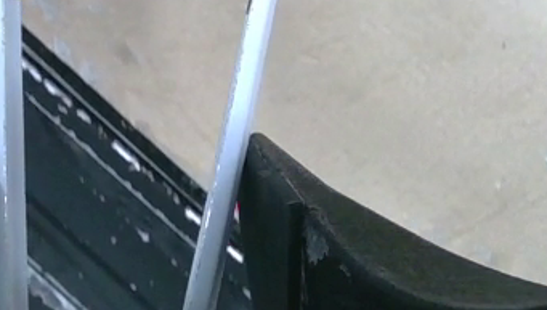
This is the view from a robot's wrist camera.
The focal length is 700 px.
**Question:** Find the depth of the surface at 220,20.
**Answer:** ~26.0 cm

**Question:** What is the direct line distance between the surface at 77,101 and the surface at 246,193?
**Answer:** ~14.4 cm

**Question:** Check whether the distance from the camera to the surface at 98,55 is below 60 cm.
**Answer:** Yes

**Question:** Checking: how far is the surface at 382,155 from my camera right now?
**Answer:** ~27.7 cm

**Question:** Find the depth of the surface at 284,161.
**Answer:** ~12.9 cm

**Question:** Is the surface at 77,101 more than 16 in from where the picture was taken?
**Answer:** No

